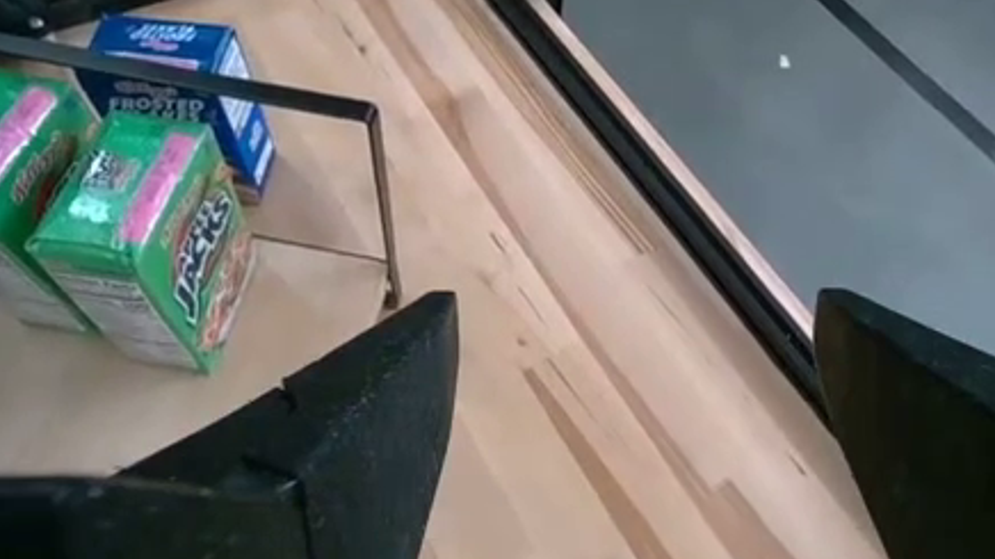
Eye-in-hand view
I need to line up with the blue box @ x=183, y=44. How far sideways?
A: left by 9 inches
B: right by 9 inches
A
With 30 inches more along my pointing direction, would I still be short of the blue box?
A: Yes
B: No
B
